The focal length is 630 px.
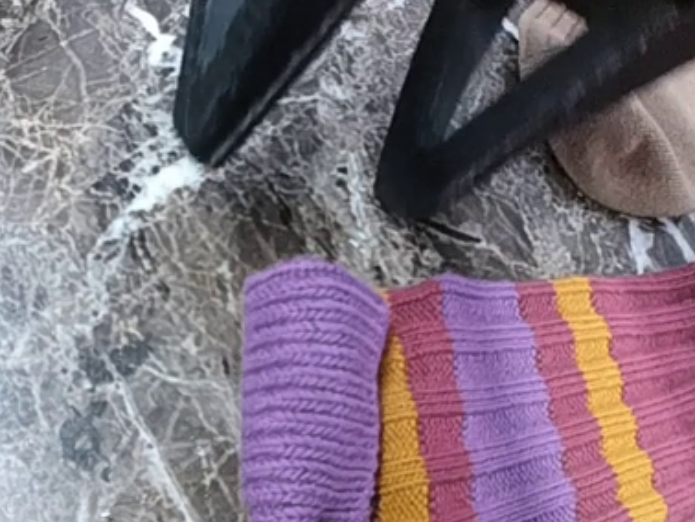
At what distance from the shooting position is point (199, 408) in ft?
0.364

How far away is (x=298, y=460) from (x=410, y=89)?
8.2cm

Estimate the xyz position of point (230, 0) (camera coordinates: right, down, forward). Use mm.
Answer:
(-19, -42, 95)

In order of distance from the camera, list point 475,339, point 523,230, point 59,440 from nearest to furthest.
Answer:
point 59,440
point 475,339
point 523,230

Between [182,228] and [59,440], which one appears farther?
[182,228]

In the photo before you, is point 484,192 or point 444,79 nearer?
point 444,79

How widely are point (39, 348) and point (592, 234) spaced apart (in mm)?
133

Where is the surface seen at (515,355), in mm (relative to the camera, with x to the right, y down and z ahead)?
(34, 19, 124)

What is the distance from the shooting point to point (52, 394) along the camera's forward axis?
0.343 feet

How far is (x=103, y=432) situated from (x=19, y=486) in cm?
1.8

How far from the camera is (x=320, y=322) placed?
0.101 m

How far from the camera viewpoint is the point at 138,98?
0.142 m

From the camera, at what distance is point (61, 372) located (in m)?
0.107

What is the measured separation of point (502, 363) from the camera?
122mm

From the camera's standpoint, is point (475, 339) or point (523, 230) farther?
point (523, 230)

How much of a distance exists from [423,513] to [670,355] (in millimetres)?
74

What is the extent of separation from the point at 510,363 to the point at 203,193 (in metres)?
0.074

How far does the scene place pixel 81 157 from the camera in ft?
0.427

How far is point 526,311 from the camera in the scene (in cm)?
13.1

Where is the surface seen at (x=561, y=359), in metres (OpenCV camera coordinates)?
(0.045, 0.021, 0.127)

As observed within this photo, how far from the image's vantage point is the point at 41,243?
4.63 inches

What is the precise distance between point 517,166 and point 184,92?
9.6 centimetres

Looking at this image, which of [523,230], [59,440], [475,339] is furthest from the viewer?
[523,230]
